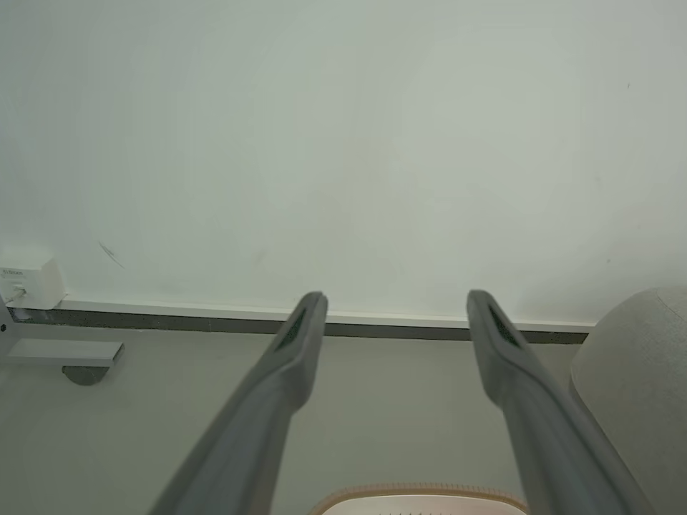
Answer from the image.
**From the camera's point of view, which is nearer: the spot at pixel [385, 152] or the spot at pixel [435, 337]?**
The spot at pixel [385, 152]

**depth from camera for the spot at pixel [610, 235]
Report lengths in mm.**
689 mm

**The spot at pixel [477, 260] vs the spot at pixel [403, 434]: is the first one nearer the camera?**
No

